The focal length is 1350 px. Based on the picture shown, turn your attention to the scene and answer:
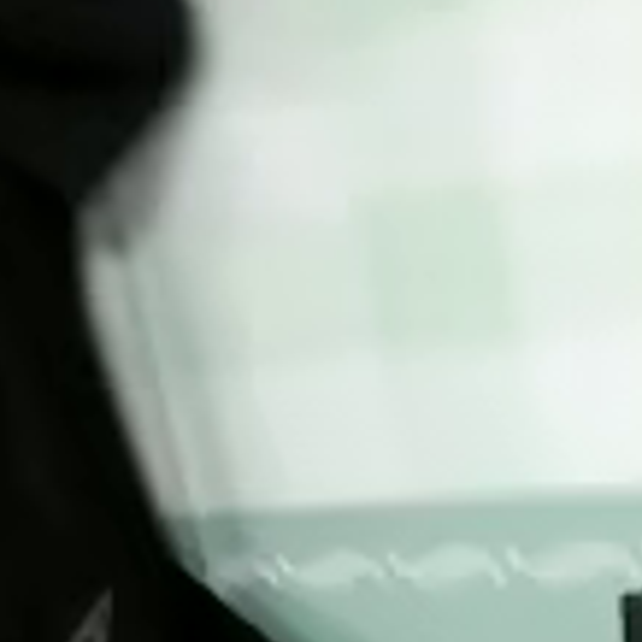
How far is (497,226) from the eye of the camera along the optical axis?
33.3 centimetres

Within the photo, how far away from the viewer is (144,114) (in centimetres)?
37.5

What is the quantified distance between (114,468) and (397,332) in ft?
0.316

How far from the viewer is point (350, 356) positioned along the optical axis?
0.365 m

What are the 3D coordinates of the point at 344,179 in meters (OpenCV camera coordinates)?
(0.006, -0.037, 0.352)

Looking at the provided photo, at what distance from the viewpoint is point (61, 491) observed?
38.4 cm

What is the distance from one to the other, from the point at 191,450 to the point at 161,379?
2.3 cm

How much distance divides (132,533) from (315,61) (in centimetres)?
14.3

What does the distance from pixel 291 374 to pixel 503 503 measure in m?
0.070

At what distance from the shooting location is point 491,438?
34.9 centimetres

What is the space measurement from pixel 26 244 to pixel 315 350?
0.089 metres

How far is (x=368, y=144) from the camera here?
0.347m

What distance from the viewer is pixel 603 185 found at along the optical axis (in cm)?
31.6

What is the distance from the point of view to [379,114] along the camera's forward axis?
343mm

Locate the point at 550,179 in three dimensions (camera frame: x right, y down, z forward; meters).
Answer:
(0.055, -0.034, 0.323)

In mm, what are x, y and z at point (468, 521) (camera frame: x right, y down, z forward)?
(39, 54, 358)

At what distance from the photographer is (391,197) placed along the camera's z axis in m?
0.347

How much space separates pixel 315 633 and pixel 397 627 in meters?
0.030
